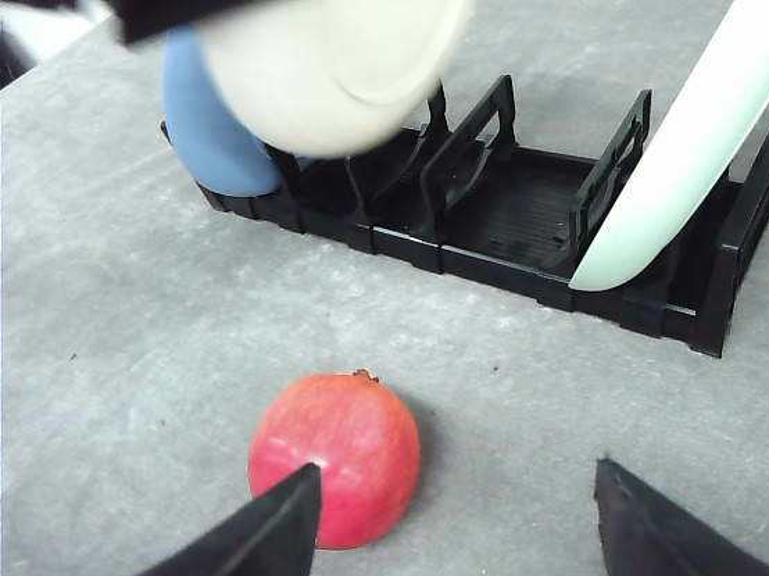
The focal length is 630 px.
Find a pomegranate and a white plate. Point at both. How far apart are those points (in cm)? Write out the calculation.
Pomegranate: pixel (336, 460), depth ≈ 26.3 cm
White plate: pixel (335, 71), depth ≈ 27.4 cm
Offset in the image plane ≈ 16.7 cm
Depth offset = 27.4 - 26.3 = 1.1 cm
Distance = √(offset in the image plane² + depth offset²) = √(16.7² + 1.1²) = 16.7 cm
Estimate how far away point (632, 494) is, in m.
0.108
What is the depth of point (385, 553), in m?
0.301
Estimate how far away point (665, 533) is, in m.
0.093
